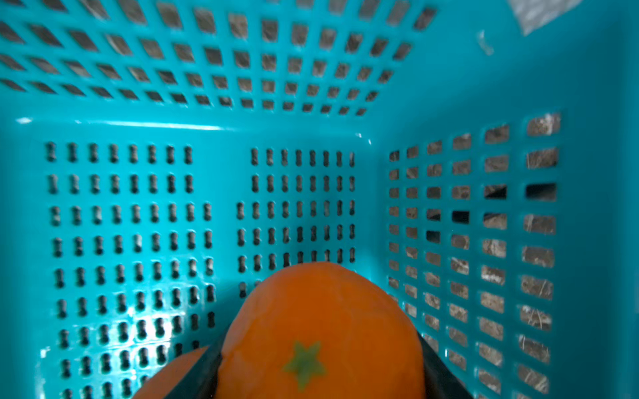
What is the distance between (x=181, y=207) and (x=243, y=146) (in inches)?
1.89

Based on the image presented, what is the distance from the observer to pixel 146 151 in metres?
0.123

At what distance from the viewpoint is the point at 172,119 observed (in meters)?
0.124

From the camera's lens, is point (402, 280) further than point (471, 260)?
Yes

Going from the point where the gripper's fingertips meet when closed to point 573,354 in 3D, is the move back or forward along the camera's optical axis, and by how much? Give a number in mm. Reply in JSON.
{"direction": "back", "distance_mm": 24}

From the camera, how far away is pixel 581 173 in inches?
2.64

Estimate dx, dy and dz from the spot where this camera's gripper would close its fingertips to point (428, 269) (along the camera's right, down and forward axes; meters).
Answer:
(0.061, -0.017, 0.029)

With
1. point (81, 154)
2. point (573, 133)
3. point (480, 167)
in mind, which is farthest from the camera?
point (81, 154)

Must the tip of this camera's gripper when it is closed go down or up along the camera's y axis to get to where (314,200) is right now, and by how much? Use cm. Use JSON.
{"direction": "up", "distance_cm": 5.3}

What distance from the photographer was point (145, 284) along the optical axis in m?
0.126

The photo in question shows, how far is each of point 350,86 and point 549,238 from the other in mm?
100

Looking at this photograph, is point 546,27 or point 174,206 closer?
point 546,27

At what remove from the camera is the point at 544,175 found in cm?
7.5

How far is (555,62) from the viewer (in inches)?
2.72

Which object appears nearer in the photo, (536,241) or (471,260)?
(536,241)

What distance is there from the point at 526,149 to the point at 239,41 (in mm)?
112

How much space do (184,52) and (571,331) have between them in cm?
18.0

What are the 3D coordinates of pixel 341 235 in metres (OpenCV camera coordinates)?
(0.017, 0.019, 0.154)

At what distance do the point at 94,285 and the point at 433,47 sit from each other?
0.647 ft

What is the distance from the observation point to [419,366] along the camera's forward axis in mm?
71

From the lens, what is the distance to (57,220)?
0.385ft

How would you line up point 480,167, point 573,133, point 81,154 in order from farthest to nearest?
1. point 81,154
2. point 480,167
3. point 573,133

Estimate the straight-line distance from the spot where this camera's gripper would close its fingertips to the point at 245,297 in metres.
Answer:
0.063

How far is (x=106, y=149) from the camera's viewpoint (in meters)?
0.119

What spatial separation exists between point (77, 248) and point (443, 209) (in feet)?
0.635

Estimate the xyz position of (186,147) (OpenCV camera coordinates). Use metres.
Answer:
(-0.075, -0.031, 0.128)

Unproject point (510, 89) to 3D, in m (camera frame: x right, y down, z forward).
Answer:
(0.070, -0.039, 0.080)
